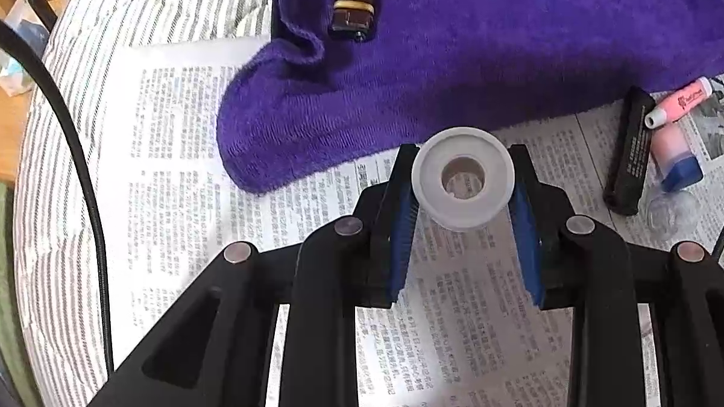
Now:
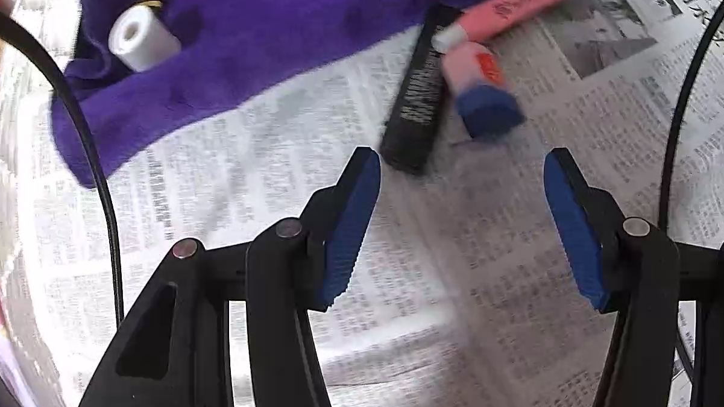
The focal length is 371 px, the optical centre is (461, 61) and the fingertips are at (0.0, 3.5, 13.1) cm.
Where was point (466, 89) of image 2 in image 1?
[678, 158]
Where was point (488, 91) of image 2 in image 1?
[692, 162]
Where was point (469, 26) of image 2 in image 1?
[667, 111]
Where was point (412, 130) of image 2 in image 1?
[632, 182]
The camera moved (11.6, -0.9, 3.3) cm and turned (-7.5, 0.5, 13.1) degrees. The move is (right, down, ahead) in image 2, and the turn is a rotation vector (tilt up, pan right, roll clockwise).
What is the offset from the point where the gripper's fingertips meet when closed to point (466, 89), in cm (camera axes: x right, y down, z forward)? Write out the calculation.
Match in image 1: (678, 158)
Lens distortion: too large to triangulate
Depth ≈ 13.8 cm
Right of the camera = (x - centre x) × depth / focal length = (466 - 461) × 13.8 / 371 = 0.2 cm
Down from the camera = (y - centre y) × depth / focal length = (89 - 61) × 13.8 / 371 = 1.0 cm
Offset = (right, down, depth) - fingertips = (0.2, 1.0, 13.8) - (0.0, 3.5, 13.1) = (0.2, -2.5, 0.7) cm
If I closed now, would that point be between the fingertips? no
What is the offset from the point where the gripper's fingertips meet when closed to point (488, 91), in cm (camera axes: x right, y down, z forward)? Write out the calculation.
Match in image 1: (692, 162)
Lens distortion: too large to triangulate
Depth ≈ 13.7 cm
Right of the camera = (x - centre x) × depth / focal length = (488 - 461) × 13.7 / 371 = 1.0 cm
Down from the camera = (y - centre y) × depth / focal length = (91 - 61) × 13.7 / 371 = 1.1 cm
Offset = (right, down, depth) - fingertips = (1.0, 1.1, 13.7) - (0.0, 3.5, 13.1) = (1.0, -2.4, 0.6) cm
If I closed now, would that point be between the fingertips? no
